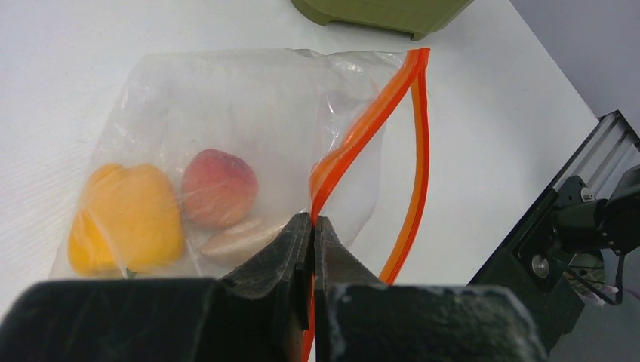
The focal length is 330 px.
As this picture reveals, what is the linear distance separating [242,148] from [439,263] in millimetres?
256

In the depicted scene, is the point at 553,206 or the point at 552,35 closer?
the point at 553,206

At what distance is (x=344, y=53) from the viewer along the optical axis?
1.335 ft

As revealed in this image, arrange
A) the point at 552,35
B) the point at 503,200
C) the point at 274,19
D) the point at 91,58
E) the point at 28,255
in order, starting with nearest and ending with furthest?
the point at 28,255, the point at 91,58, the point at 274,19, the point at 503,200, the point at 552,35

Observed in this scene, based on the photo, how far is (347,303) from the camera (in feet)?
0.11

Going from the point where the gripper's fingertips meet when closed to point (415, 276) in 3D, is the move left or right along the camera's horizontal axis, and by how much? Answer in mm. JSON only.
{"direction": "right", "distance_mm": 106}

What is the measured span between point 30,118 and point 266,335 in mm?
334

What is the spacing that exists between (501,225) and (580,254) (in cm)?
14.4

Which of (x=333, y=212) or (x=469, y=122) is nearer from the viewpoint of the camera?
(x=333, y=212)

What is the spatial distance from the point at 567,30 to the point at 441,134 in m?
0.37

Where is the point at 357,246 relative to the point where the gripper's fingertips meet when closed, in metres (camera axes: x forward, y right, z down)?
(0.199, 0.040, 0.049)

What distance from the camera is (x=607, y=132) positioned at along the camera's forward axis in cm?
57.6

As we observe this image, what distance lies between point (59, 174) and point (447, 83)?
1.522 feet

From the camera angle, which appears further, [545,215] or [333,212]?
[545,215]

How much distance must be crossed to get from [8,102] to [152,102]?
108mm

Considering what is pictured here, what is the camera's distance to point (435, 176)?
1.350ft

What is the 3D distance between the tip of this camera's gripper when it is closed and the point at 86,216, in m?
0.19

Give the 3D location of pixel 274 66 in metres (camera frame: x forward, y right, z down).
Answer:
(0.366, -0.056, -0.132)

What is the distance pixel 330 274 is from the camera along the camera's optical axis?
8.3cm

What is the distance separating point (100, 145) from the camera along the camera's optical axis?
0.29 m

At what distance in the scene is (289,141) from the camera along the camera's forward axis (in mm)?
346

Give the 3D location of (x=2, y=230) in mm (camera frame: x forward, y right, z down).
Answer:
(247, -245, 35)

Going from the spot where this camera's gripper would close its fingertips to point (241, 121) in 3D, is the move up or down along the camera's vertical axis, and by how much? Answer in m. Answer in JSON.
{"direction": "up", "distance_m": 0.082}

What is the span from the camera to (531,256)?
0.42m

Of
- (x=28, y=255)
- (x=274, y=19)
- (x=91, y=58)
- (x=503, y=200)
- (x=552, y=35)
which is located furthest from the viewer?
(x=552, y=35)

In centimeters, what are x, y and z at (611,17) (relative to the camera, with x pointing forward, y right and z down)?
(52.9, 46.8, -27.3)

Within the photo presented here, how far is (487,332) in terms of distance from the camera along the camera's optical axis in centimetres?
3.1
